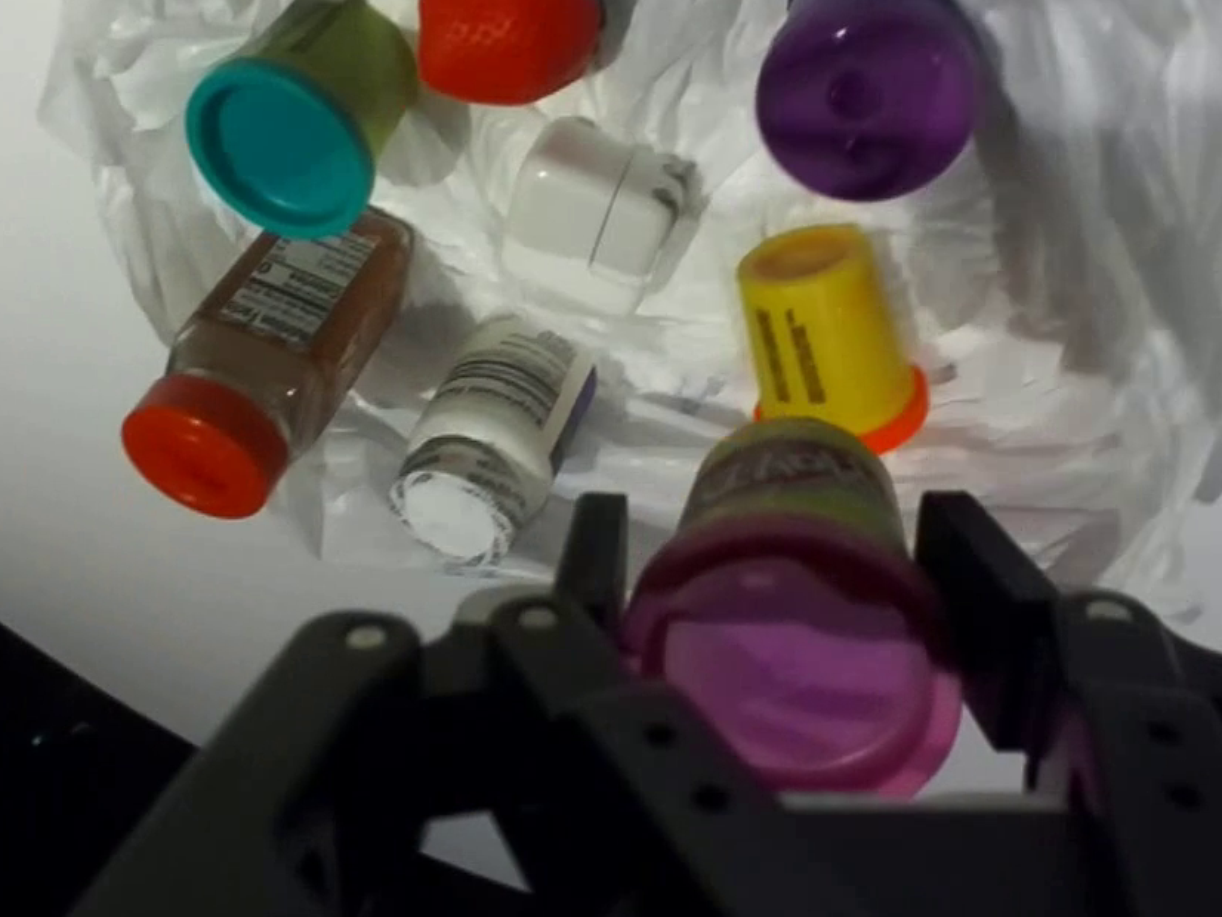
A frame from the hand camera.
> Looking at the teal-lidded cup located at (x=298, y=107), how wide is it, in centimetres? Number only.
4.3
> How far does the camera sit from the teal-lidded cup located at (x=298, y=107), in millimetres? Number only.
276
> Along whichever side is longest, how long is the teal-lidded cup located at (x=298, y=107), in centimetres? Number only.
6.8
